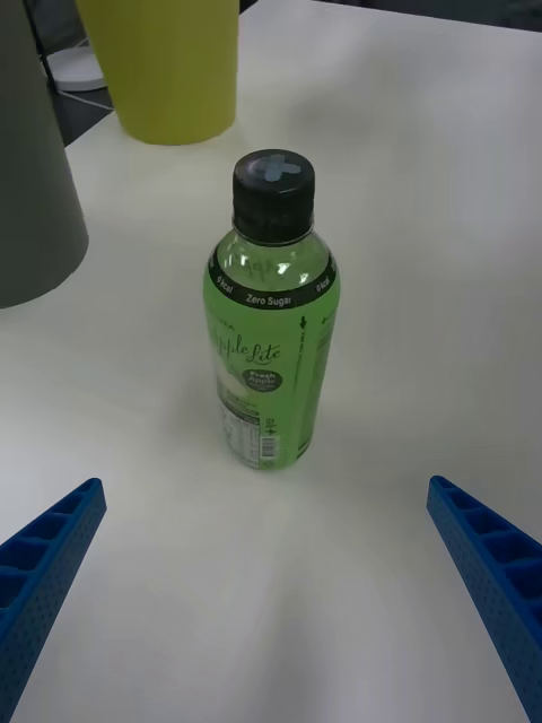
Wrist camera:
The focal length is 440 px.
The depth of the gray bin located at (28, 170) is thirteen inches.
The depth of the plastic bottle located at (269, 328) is seven inches.
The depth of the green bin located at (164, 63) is nineteen inches.
